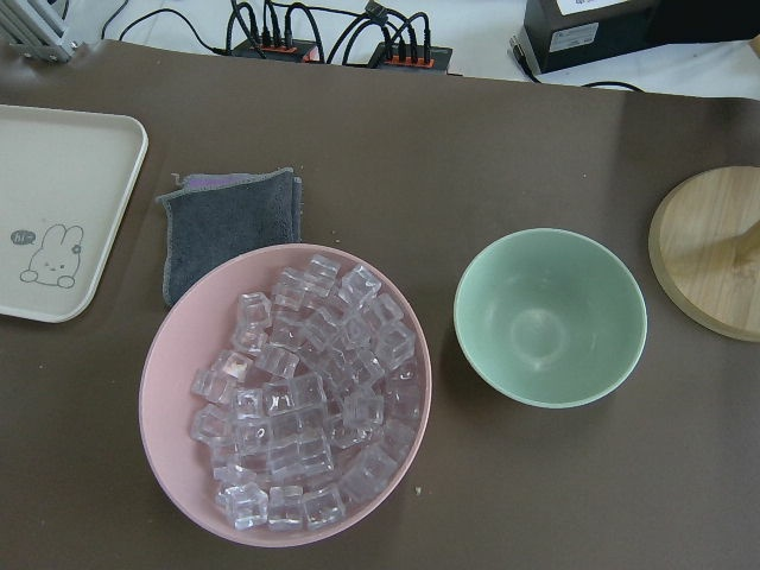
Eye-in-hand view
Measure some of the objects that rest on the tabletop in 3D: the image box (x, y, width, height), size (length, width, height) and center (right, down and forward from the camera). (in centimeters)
- pink bowl: [139, 243, 293, 304], [19.8, 19.4, 9.3], [-6.1, 8.0, 41.1] cm
- green bowl: [454, 228, 193, 179], [13.0, 12.9, 5.5], [12.6, 2.9, 42.3] cm

